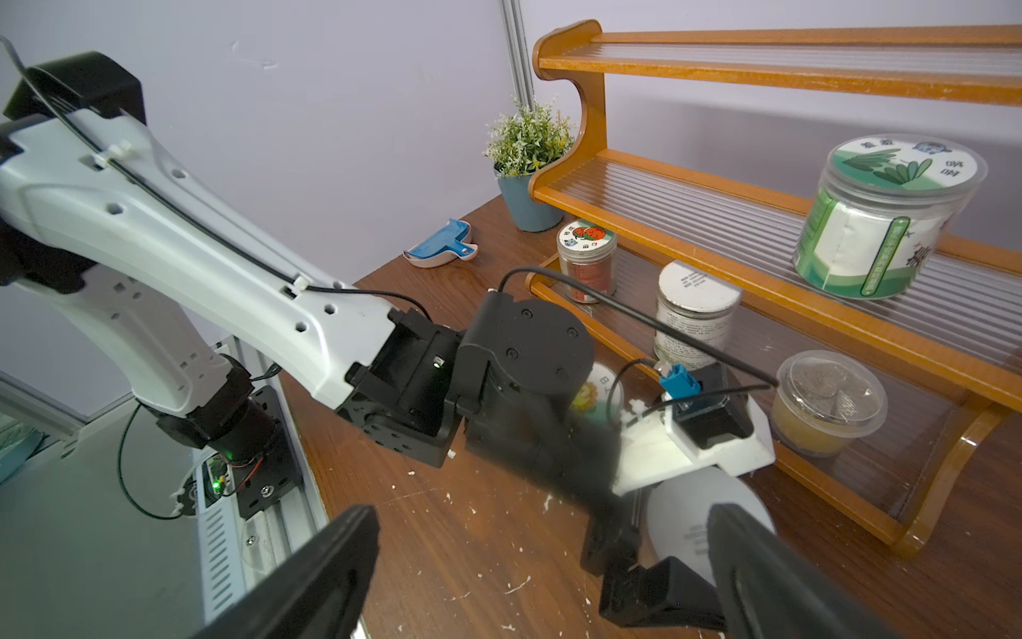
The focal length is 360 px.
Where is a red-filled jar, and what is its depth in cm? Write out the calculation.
Pixel: (587, 245)
Edges: (557, 241), (614, 265)
Size in pixels = √((614 - 557)² + (265 - 241)²) = 62 px
Real size ≈ 8.9 cm
Distance = focal length · real size / size in pixels = 360 · 8.9 / 62 = 51.7 cm
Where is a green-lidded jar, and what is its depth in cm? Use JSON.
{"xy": [899, 182], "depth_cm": 22.9}
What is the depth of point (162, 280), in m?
0.196
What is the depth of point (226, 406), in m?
0.437
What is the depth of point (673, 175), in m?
0.449
